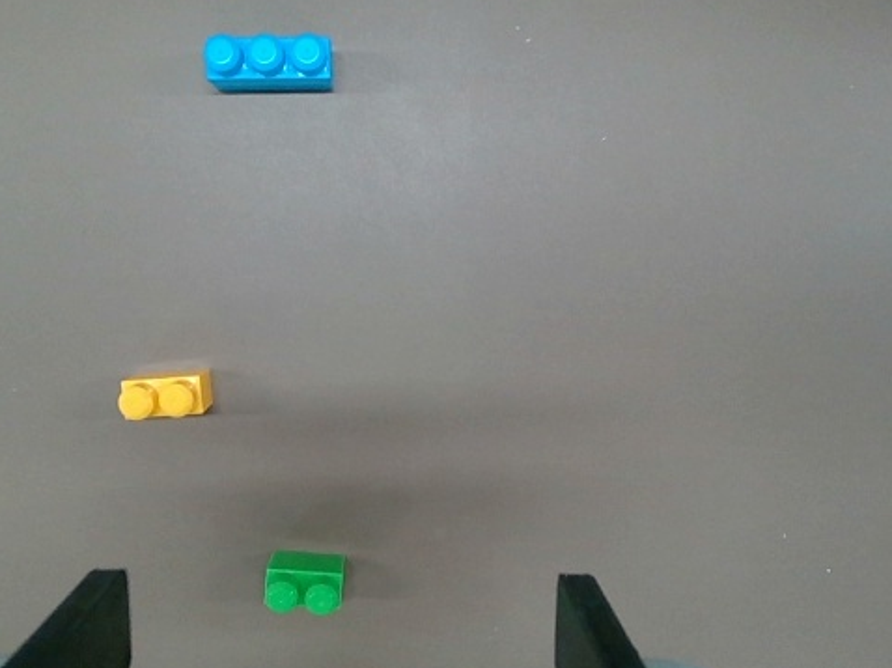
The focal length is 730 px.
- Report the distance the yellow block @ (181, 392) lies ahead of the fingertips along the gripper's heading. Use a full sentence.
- Along where the gripper points, the separation between its tips and the yellow block @ (181, 392) is 39.2 centimetres.
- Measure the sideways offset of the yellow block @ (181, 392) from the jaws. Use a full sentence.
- The lateral shift required before the jaws line up with the yellow block @ (181, 392) is 15.3 centimetres left.
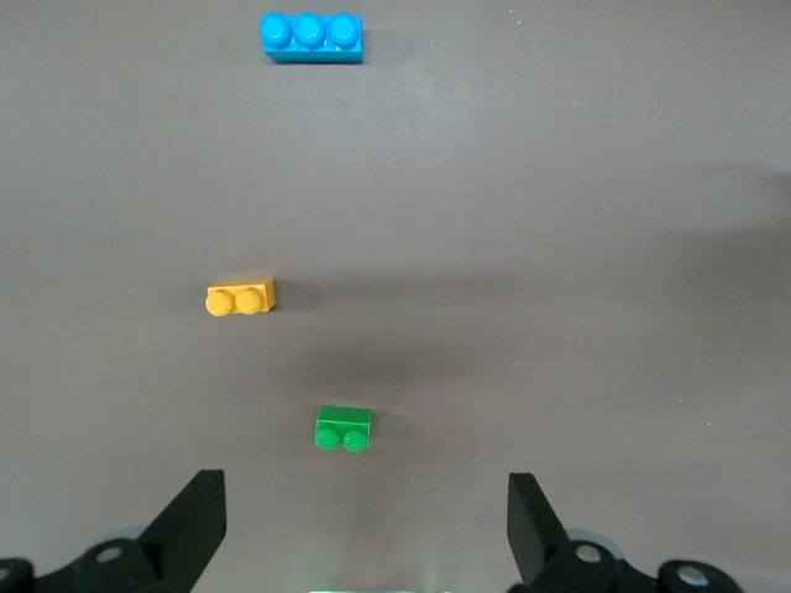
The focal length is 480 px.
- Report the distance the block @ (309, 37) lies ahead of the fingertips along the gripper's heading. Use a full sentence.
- Along where the gripper points, the separation between its tips and the block @ (309, 37) is 30.8 centimetres.
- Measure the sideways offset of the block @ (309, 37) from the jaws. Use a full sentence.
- The lateral shift required before the jaws line up with the block @ (309, 37) is 7.4 centimetres left.
